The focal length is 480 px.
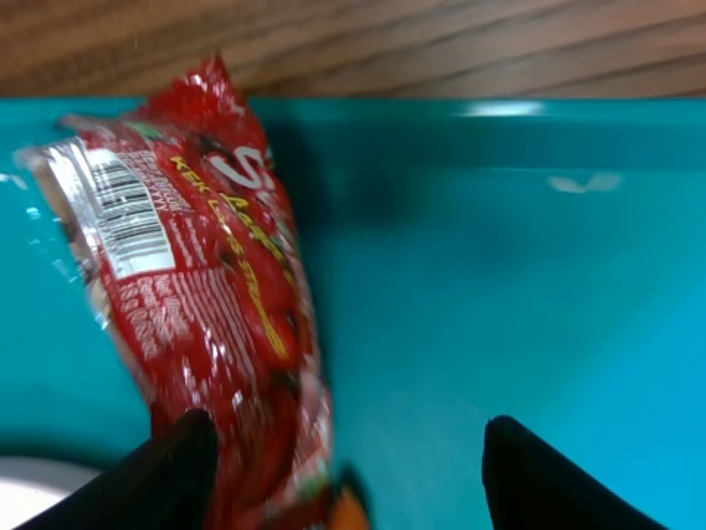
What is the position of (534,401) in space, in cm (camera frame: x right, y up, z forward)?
(5.3, -4.0, 14.0)

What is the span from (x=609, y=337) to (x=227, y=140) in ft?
0.37

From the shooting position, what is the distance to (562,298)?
5.18 inches

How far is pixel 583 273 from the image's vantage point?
5.09 inches

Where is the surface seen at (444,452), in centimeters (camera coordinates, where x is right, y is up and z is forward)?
(2.8, -5.8, 14.7)

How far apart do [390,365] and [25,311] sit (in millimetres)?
115

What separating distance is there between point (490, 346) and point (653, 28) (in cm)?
9.0

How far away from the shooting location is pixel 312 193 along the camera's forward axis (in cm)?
13.1

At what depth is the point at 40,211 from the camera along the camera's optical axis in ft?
0.46

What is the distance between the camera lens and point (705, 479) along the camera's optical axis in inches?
5.56

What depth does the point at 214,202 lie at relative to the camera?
0.10 meters

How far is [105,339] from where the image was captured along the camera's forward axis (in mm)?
148

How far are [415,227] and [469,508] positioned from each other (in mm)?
93

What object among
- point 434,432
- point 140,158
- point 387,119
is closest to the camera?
point 140,158

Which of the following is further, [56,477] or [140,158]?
[56,477]

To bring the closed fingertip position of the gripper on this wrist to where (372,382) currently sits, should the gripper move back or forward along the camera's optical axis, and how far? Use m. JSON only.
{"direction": "forward", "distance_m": 0.048}

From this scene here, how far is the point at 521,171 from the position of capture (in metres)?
0.12

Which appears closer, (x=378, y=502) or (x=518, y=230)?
(x=518, y=230)

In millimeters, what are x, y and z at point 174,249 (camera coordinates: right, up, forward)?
(-37, 3, 98)

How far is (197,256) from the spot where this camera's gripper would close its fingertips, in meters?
0.05

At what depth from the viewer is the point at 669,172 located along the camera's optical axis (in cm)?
12.0

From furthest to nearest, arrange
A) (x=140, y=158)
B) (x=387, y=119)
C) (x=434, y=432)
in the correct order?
(x=434, y=432) > (x=387, y=119) > (x=140, y=158)

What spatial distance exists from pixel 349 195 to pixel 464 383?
64 mm

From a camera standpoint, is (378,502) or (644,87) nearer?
(644,87)

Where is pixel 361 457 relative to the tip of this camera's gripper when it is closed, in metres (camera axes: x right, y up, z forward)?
(0.004, -0.026, 0.055)

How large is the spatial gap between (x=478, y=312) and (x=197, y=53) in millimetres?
104

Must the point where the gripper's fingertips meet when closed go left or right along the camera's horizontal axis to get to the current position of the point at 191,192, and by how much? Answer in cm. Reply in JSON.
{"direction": "left", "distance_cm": 3.2}
